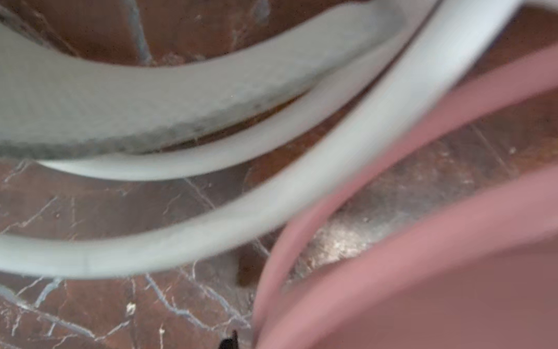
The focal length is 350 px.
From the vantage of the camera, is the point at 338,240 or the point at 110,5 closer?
the point at 110,5

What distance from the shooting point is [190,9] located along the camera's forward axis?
3.30 inches

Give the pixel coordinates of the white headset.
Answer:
(15, 91)

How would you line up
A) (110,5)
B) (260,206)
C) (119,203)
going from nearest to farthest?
(260,206), (110,5), (119,203)

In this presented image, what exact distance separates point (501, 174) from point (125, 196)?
0.104m

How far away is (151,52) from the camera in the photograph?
0.288 ft

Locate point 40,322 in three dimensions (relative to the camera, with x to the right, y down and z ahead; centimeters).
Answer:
(-8.9, 5.1, 12.3)

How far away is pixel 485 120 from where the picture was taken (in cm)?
9.1

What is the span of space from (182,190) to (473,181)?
0.079 meters

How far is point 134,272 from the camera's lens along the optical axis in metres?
0.060

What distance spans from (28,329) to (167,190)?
83mm

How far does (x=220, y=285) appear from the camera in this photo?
0.113 meters

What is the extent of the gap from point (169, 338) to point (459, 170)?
0.104m

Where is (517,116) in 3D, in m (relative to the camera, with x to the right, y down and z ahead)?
(0.057, -0.013, 0.090)

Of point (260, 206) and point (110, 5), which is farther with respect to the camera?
point (110, 5)

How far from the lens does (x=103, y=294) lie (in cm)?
11.7

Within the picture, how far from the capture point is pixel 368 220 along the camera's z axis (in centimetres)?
10.2

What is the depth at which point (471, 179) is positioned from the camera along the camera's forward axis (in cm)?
9.7
